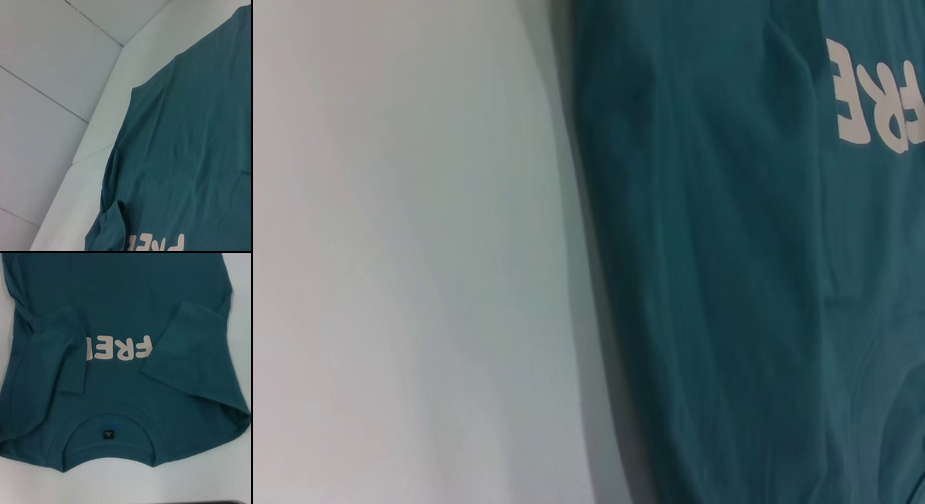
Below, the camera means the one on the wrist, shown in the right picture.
Operator: Any idea how far the surface at column 906, row 101 is from the surface at column 396, row 139? A rough figure will do.
Robot: 303 mm
Operator: How far away does the shirt at column 726, row 315 sit from the point where this was shot? A rough figure will do.
Robot: 218 mm
Operator: Would you say the surface at column 906, row 101 is behind the surface at column 683, row 421, depth-wise, from the camera's view?
Robot: yes
Operator: what depth is the surface at column 469, row 308 at
A rough figure will do.
Robot: 170 mm
Operator: Which is nearer in depth, the surface at column 728, row 74 or the surface at column 396, row 139?
Robot: the surface at column 396, row 139
Operator: How far does the surface at column 369, row 465 lie from the point of view of this shot? A rough figure will do.
Robot: 146 mm
